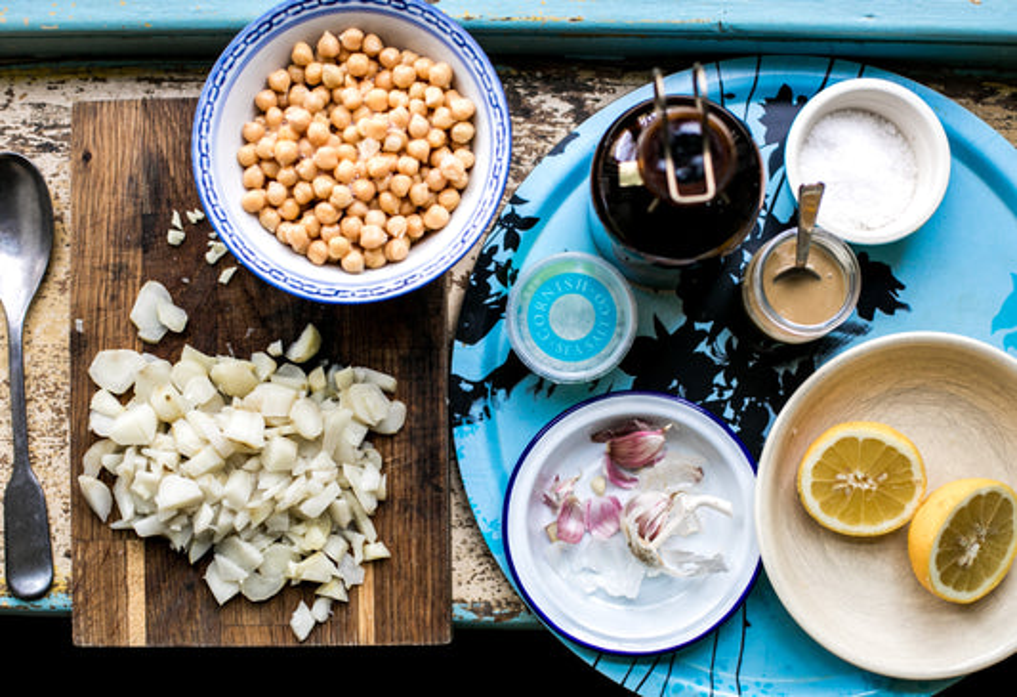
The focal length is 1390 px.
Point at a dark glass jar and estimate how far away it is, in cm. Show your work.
Position in the image: (682, 203)
Edges: (617, 264), (729, 113)
Size in pixels = √((729 - 617)² + (264 - 113)²) = 188 px
Actual size ≈ 8.5 cm
Depth = focal length · actual size / size in pixels = 1390 · 8.5 / 188 = 62.8 cm
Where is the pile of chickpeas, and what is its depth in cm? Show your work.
Position in the image: (357, 151)
Edges: (277, 237), (439, 62)
Size in pixels = √((439 - 277)² + (237 - 62)²) = 238 px
Actual size ≈ 11.7 cm
Depth = focal length · actual size / size in pixels = 1390 · 11.7 / 238 = 68.3 cm
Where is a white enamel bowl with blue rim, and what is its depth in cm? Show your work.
Position in the image: (657, 594)
Edges: (615, 392), (649, 654)
Size in pixels = √((649 - 615)² + (654 - 392)²) = 264 px
Actual size ≈ 13.4 cm
Depth = focal length · actual size / size in pixels = 1390 · 13.4 / 264 = 70.6 cm
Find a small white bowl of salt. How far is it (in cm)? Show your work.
Position in the image: (871, 159)
Edges: (819, 92), (920, 226)
Size in pixels = √((920 - 819)² + (226 - 92)²) = 168 px
Actual size ≈ 8.5 cm
Depth = focal length · actual size / size in pixels = 1390 · 8.5 / 168 = 70.3 cm
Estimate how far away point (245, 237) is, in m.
0.672
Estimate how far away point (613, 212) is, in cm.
64.1
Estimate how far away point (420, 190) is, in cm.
67.5
